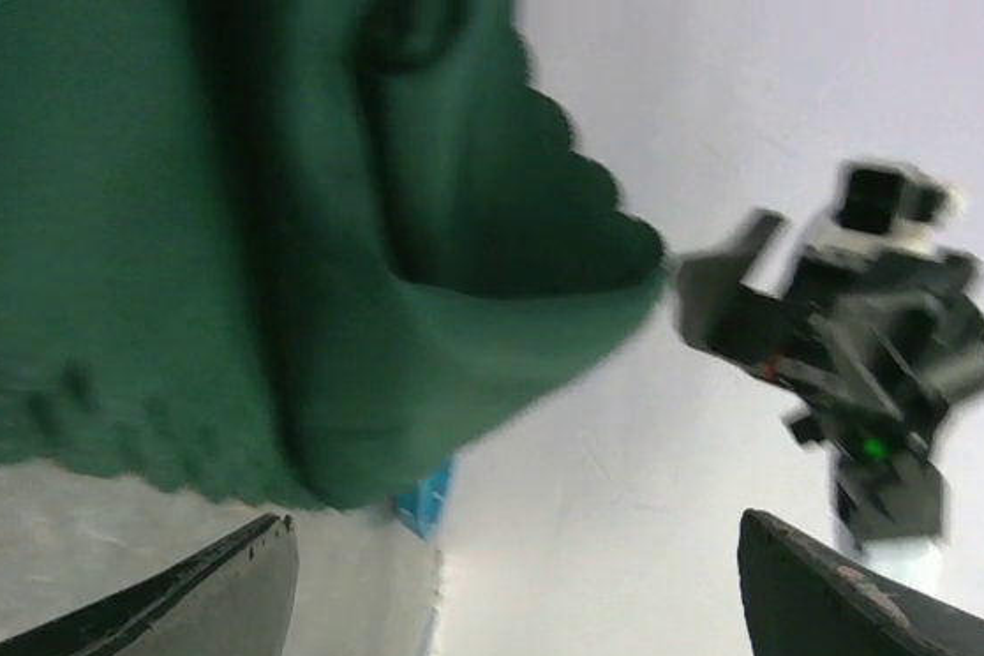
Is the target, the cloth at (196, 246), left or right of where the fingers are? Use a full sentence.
Relative to my fingers, the cloth at (196, 246) is on my left.
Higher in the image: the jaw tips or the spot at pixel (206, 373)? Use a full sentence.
In the image, the spot at pixel (206, 373) appears higher than the jaw tips.
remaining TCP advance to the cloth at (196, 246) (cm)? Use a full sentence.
Along where the gripper points, the separation between its tips and the cloth at (196, 246) is 7.3 cm.
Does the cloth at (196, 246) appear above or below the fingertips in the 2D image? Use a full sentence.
In the 2D image, the cloth at (196, 246) is above the fingertips.
